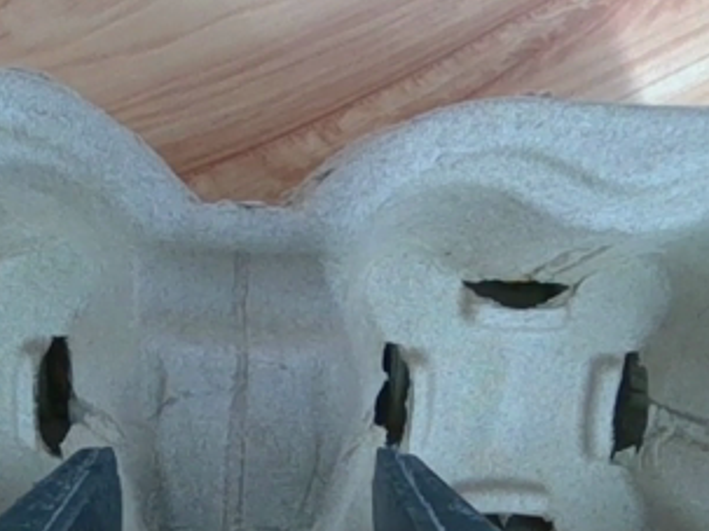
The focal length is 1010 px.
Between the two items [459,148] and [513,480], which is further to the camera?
[513,480]

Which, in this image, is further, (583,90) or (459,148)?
(583,90)

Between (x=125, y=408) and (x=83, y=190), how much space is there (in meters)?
0.034

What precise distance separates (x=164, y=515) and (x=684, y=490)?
0.098m

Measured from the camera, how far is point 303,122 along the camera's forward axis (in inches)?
8.42

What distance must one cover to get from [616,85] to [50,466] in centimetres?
14.2

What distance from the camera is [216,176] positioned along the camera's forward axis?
0.697 ft

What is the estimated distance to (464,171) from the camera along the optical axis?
15.5 centimetres

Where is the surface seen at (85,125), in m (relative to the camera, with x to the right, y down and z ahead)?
(-0.039, -0.020, 0.144)

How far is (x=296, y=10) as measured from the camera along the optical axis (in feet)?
0.689

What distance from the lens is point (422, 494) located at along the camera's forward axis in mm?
120

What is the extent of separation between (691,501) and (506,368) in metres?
0.041

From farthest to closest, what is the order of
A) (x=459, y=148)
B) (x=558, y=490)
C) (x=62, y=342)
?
(x=558, y=490), (x=62, y=342), (x=459, y=148)

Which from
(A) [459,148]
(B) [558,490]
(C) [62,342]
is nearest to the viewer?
(A) [459,148]

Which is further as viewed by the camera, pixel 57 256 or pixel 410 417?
pixel 410 417

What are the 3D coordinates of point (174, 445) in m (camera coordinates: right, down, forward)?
(-0.028, 0.028, 0.153)

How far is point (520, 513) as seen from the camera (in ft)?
0.668

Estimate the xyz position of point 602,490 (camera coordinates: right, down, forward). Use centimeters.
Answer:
(4.9, 4.5, 20.3)

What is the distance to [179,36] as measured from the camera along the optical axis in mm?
206

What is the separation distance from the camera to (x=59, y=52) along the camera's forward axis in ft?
0.664

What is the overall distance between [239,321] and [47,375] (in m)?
0.053

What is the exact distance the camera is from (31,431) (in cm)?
18.3

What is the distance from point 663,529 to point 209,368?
0.097 meters
